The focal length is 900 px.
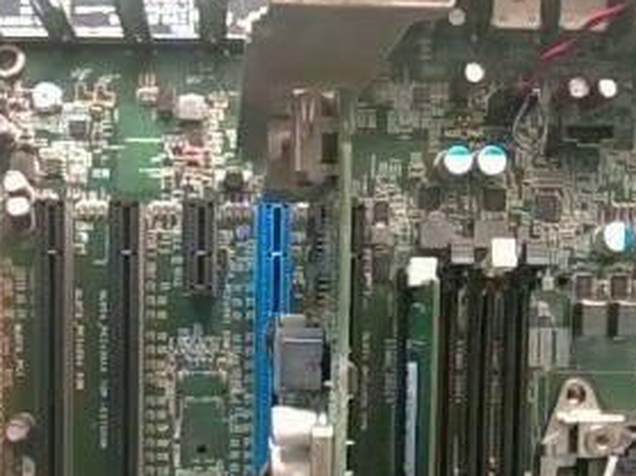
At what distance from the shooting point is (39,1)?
0.221m

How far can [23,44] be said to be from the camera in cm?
25.1

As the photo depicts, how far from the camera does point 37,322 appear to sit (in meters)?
0.243

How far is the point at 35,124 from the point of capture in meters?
0.251

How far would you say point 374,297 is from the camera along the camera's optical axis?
10.05 inches

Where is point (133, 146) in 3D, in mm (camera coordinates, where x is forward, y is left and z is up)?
(253, 52, 25)

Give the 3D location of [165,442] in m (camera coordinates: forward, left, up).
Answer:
(0.247, 0.043, -0.058)

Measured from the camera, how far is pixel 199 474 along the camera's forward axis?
0.248 m

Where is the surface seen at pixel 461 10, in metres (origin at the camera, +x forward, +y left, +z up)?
(0.255, -0.038, 0.060)

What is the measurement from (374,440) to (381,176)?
7.4 cm

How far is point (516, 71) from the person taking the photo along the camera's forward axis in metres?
0.263

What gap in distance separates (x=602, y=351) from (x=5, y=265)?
0.171 metres

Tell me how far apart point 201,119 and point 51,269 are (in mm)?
59

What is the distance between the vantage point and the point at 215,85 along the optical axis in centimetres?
25.8

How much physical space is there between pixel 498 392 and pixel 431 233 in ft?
0.160

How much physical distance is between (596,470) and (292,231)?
0.110 meters

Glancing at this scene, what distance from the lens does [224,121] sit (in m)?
0.257

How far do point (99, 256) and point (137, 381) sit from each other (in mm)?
37
